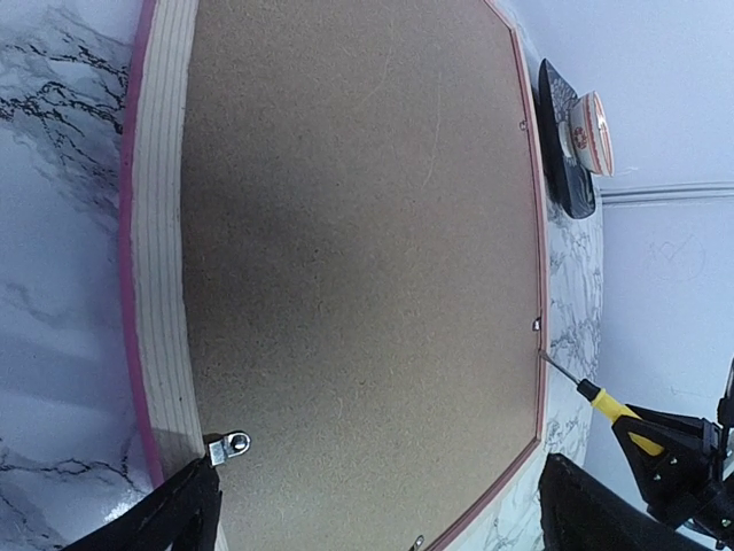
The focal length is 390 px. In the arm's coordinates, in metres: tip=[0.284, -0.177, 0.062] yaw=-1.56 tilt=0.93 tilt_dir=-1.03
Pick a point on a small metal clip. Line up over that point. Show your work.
Small metal clip: at (233, 444)
Spot straight below the gripper: (276, 438)
Offset right in the picture ≈ -0.017 m
Offset up in the picture ≈ 0.002 m
Picture right, in the arm's axes = (cos(yaw), sin(yaw)) = (cos(-1.56), sin(-1.56)) = (0.011, -1.000)
Picture up, in the arm's axes = (-sin(yaw), cos(yaw)) = (1.000, 0.011)
Move = offset right × picture right + offset up × picture up = -0.017 × (0.011, -1.000) + 0.002 × (1.000, 0.011) = (0.002, 0.017) m
New position = tip + move = (0.284, -0.177) + (0.002, 0.017) = (0.286, -0.160) m
Distance to move = √(0.002² + 0.017²) = 0.017 m
Lined up already (within 0.02 m)? 0.017 < 0.02, so yes
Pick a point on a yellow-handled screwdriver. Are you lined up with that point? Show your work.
Yellow-handled screwdriver: at (600, 401)
Spot straight below the gripper: (276, 438)
Offset right in the picture ≈ 0.264 m
Offset up in the picture ≈ -0.052 m (as if seen from straight overhead; perspective puts the point's pixel above the landing spot)
Picture right, in the arm's axes = (cos(yaw), sin(yaw)) = (cos(-1.56), sin(-1.56)) = (0.011, -1.000)
Picture up, in the arm's axes = (-sin(yaw), cos(yaw)) = (1.000, 0.011)
Move = offset right × picture right + offset up × picture up = 0.264 × (0.011, -1.000) + (-0.052) × (1.000, 0.011) = (-0.049, -0.265) m
New position = tip + move = (0.284, -0.177) + (-0.049, -0.265) = (0.235, -0.442) m
Distance to move = √((-0.049)² + (-0.265)²) = 0.269 m
Lined up (within 0.02 m)? 0.269 ≥ 0.02, so no
